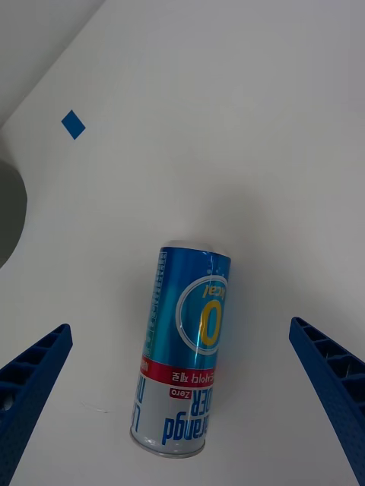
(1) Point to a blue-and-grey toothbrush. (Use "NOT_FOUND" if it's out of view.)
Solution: NOT_FOUND
